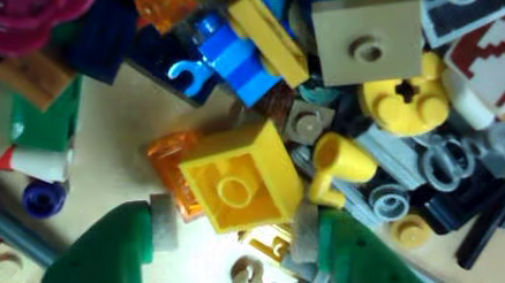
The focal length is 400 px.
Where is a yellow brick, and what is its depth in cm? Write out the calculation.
Location: (238, 177)
Opposite edges: (198, 202), (290, 158)
Size in the image = √((290 - 198)² + (202 - 158)²) = 102 px
True size ≈ 2.1 cm
Distance = focal length × true size / size in the image = 400 × 2.1 / 102 = 8.2 cm
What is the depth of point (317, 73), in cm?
8.1
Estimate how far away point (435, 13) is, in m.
0.074
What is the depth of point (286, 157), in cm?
8.5
